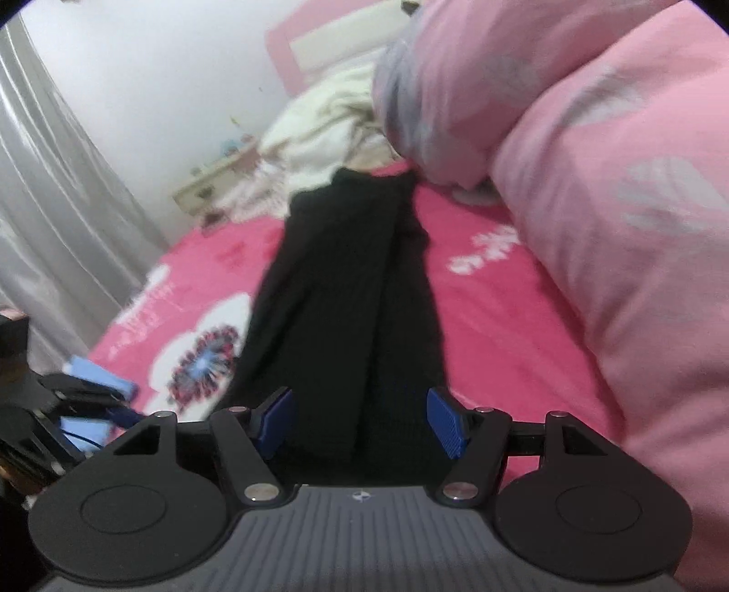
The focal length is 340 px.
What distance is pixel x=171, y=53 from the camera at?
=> 110.8 cm.
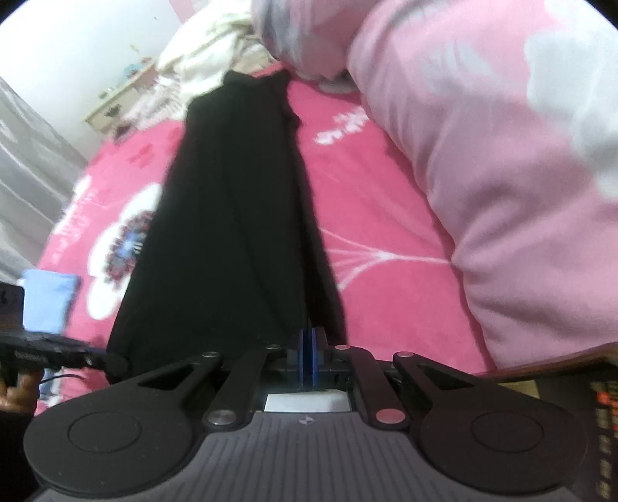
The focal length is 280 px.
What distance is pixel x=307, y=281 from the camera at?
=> 21.0 cm.
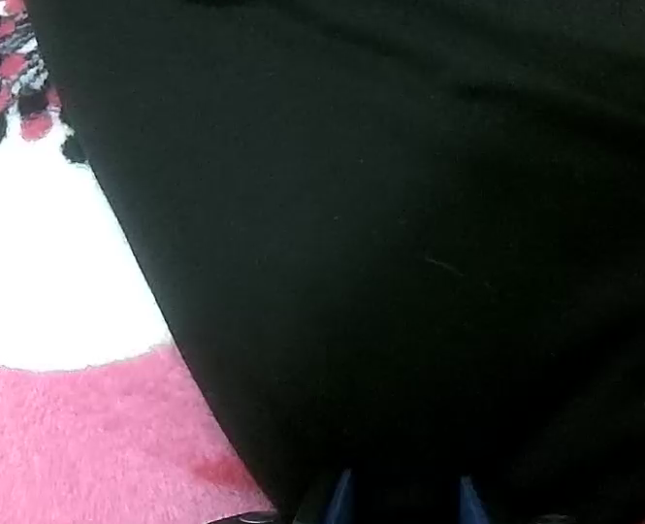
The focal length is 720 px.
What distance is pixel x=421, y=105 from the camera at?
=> 17.5 cm.
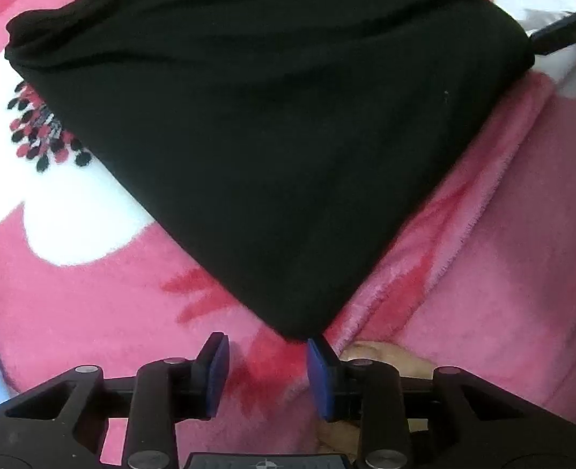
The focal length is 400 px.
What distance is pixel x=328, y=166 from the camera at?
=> 18.0 cm.
